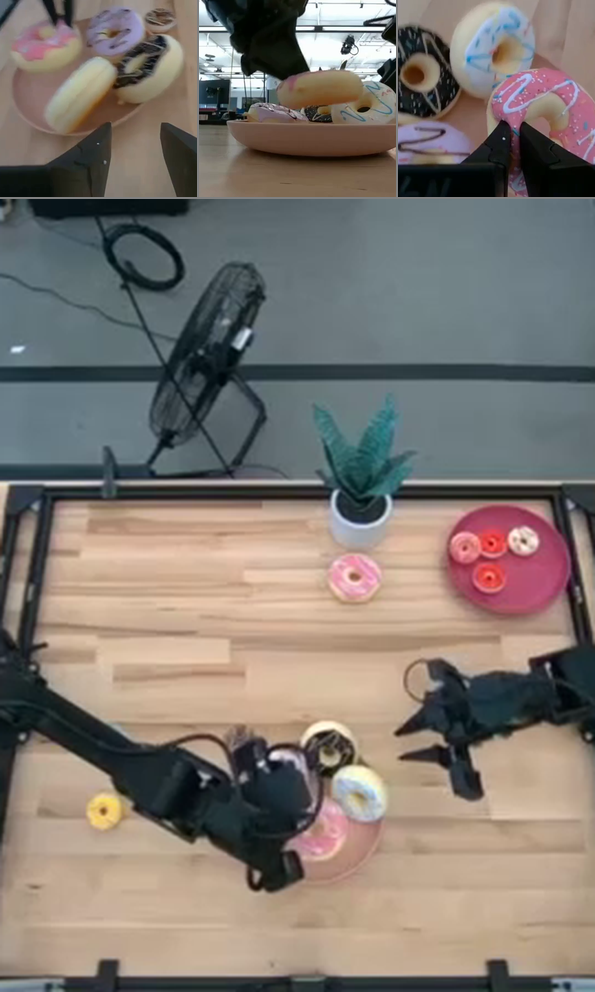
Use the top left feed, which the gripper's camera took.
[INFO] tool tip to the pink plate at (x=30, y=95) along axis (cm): 11.9
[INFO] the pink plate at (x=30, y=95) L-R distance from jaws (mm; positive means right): -128
